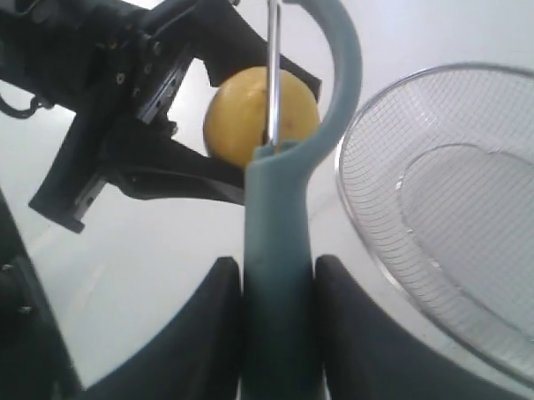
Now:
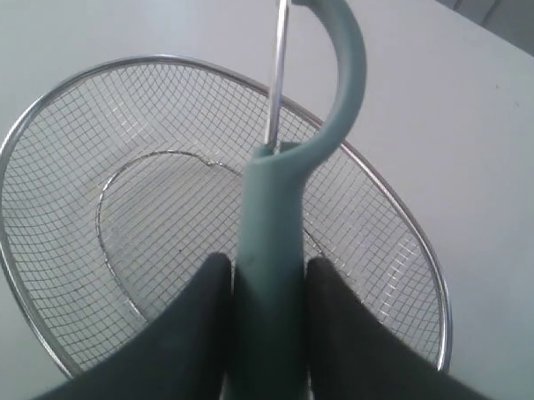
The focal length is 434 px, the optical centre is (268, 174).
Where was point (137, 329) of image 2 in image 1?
[443, 284]
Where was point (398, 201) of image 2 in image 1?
out of view
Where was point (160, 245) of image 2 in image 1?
[453, 220]
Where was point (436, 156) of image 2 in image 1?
out of view
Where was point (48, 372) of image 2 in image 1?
hidden
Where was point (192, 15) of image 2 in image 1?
[456, 27]
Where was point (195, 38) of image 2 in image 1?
[461, 46]
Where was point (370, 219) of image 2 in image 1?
out of view
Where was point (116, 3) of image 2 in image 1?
[388, 30]
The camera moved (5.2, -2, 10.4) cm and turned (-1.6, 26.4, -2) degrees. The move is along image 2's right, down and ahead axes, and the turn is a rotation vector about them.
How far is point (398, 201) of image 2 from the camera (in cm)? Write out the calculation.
In image 1: out of view, so can't triangulate
Depth: about 28.7 cm
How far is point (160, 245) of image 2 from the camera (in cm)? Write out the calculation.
In image 1: (453, 220)
Lens distortion: small
With the camera's turn undone = (453, 220) rotated by (1.6, -26.4, 2) degrees = (241, 207)
Parallax in x = 241 - 160 = 81 px
Pixels from centre = 241 - 268 = -27 px
Depth = (focal length * move right - pixels from centre * move ahead) / parallax = (434 * 5.2 - (-27) * 10.4) / 81 = (2256.8 - (-280.8)) / 81 = 2537.6 / 81 = 31.3 cm
